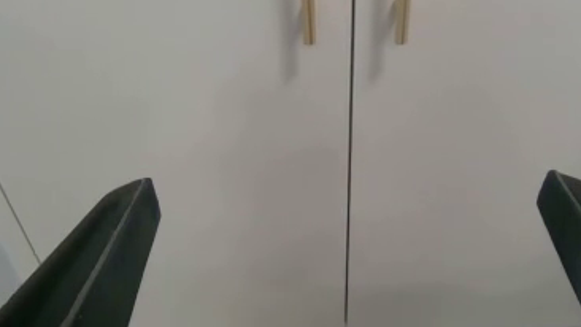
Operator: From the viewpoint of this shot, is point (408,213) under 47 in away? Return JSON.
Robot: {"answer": true}
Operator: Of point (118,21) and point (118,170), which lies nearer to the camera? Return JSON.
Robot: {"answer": "point (118,21)"}
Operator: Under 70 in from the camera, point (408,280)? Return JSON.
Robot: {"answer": true}
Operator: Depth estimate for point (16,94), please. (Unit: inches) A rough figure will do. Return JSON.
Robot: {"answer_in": 21}
